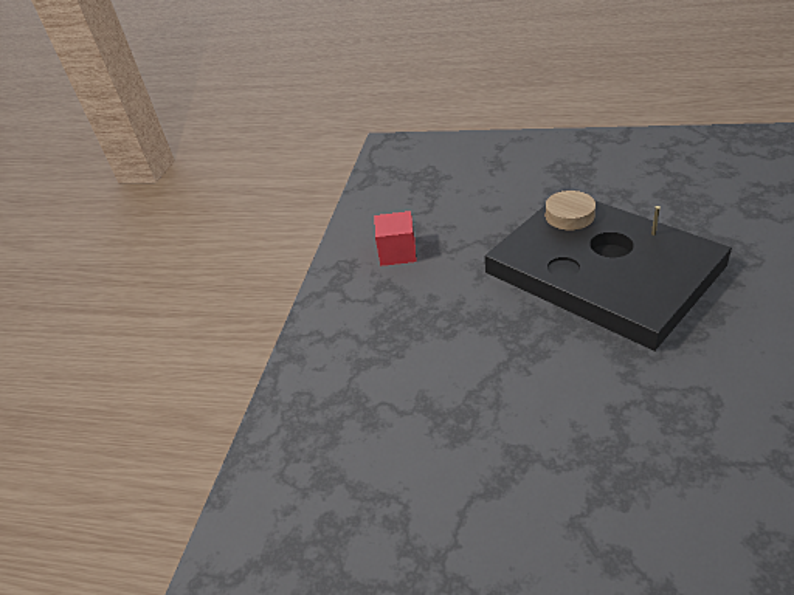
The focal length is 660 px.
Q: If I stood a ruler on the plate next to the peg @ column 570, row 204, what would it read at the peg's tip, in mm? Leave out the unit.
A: 14
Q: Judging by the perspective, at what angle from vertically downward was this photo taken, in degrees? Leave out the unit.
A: 49
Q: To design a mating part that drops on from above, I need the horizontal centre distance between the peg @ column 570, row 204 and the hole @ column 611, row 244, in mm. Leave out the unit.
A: 61
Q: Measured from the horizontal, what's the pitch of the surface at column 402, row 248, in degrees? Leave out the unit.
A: 90
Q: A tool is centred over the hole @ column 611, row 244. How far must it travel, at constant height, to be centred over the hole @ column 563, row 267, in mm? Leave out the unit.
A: 57
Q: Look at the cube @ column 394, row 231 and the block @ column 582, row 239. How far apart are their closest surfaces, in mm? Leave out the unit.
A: 75
